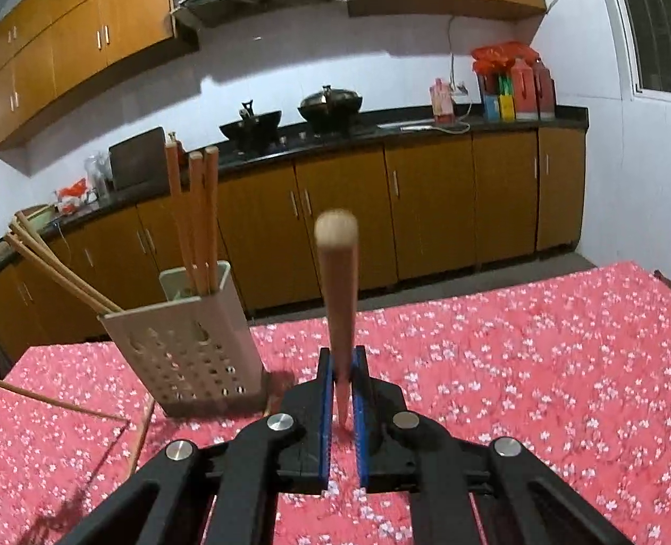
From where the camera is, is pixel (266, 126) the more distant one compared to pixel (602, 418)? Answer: Yep
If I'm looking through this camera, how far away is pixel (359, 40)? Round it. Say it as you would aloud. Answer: One hundred fifty-five centimetres
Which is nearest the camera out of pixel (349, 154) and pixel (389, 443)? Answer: Pixel (389, 443)
